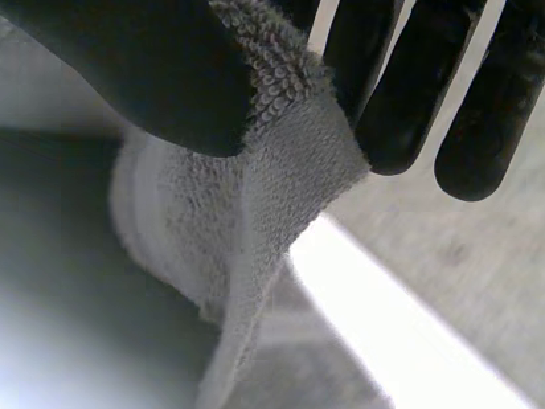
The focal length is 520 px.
**Question:** What depth does the camera see the spot at pixel [503, 207] at (centimeters)? Don't use digits.
**Answer:** Fifty-five centimetres.

**Question:** How far away does the spot at pixel [423, 227] sit from the point where this was shot (centimeters)? Don't use digits.
**Answer:** Sixty centimetres.

**Question:** What is the depth value of the spot at pixel [525, 294] (centimeters)? Don't use digits.
**Answer:** Fifty-five centimetres.

**Question:** Compute the depth of the spot at pixel [540, 335] in camera coordinates. I need it in centimeters. Don't use digits.
**Answer:** Fifty-five centimetres.

